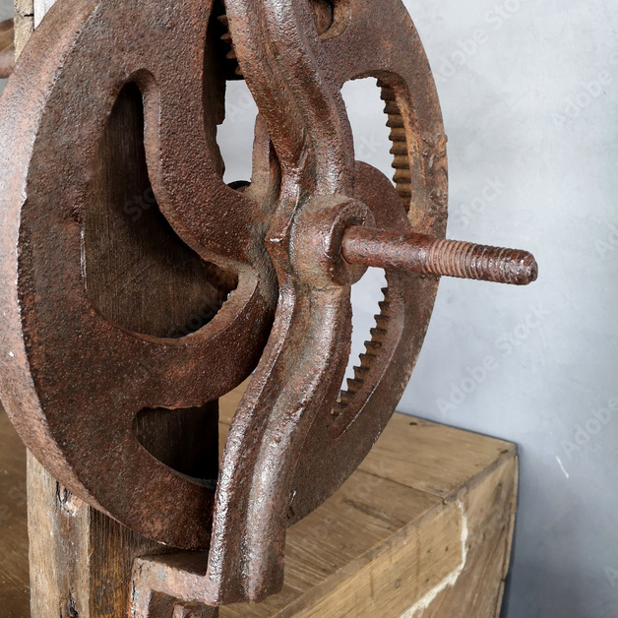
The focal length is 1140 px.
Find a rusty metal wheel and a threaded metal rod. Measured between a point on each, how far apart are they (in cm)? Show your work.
Rusty metal wheel: at (190, 225), depth ≈ 52.2 cm
Threaded metal rod: at (438, 256), depth ≈ 51.7 cm
Offset in the image plane ≈ 11.3 cm
Depth offset = 52.2 − 51.7 = 0.5 cm
Total distance = √(offset in the image plane² + depth offset²) = √(11.3² + 0.5²) = 11.3 cm
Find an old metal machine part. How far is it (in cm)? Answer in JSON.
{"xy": [228, 233], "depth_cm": 53.9}
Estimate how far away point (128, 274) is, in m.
0.561
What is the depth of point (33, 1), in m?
0.569
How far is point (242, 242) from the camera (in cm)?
54.7
